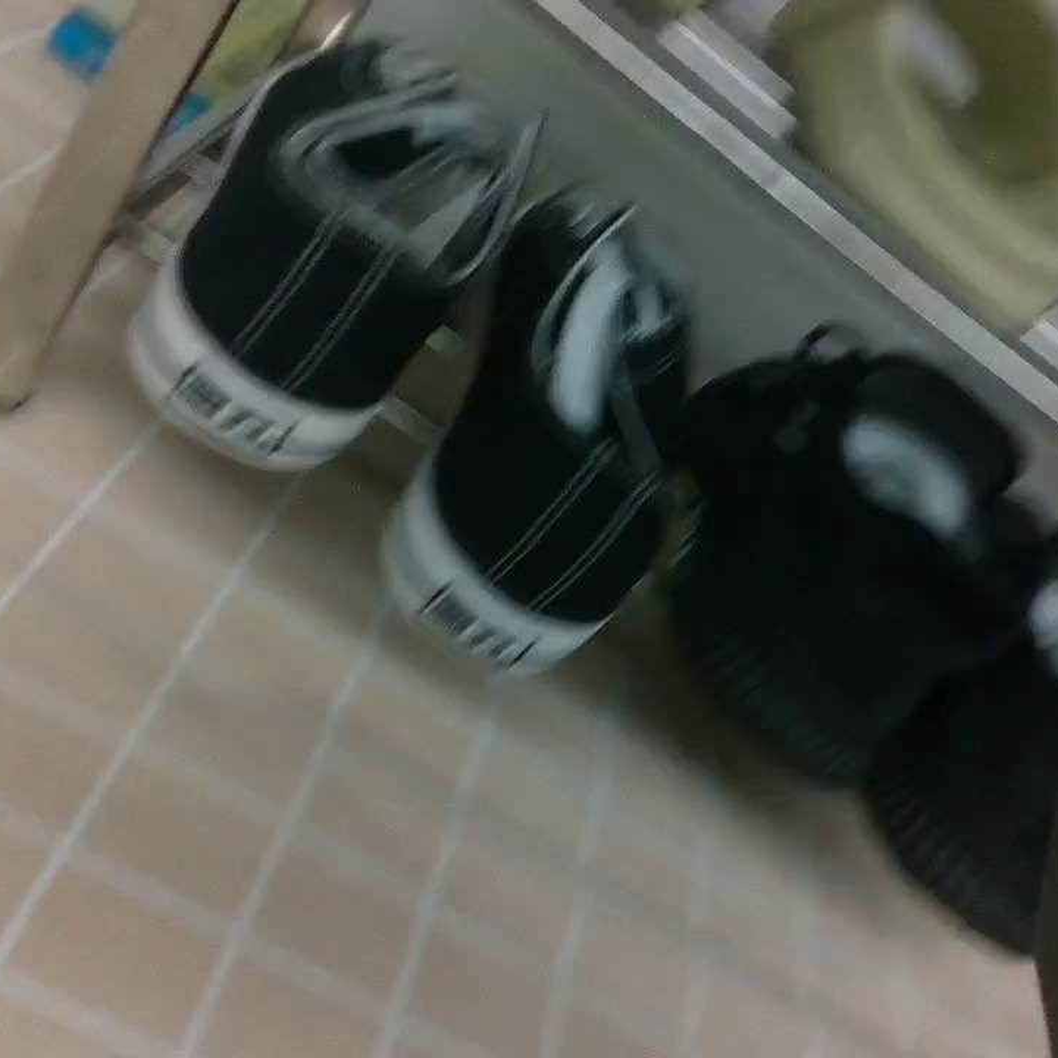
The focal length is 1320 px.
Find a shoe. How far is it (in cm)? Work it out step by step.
Position in the image: (343, 240)
Edge pixels: (214, 195), (443, 321)
Span in the image = √((443 - 214)² + (321 - 195)²) = 261 px
True span ≈ 6.9 cm
Depth = focal length × true span / span in the image = 1320 × 6.9 / 261 = 34.9 cm
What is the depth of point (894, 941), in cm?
52.5
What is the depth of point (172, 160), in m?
0.42
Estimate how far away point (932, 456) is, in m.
0.44
